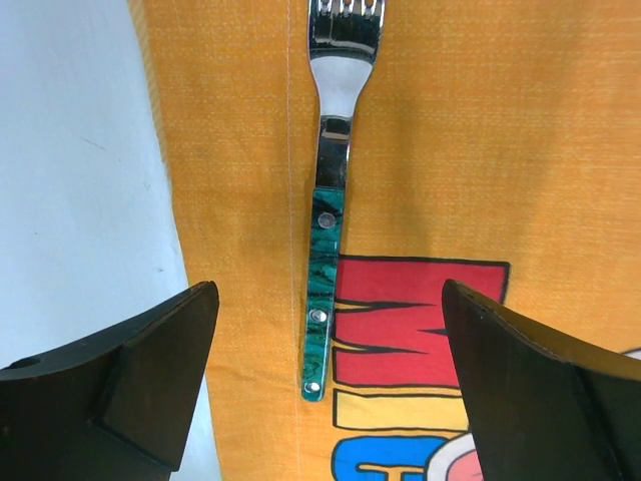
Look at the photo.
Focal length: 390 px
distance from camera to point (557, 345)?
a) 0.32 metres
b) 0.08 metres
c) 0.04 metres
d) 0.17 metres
b) 0.08 metres

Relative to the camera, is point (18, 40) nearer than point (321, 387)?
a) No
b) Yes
b) Yes

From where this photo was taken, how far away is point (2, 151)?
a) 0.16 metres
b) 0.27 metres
a) 0.16 metres

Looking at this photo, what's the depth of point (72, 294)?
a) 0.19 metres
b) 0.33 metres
a) 0.19 metres

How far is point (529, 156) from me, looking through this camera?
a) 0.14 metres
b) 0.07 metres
a) 0.14 metres

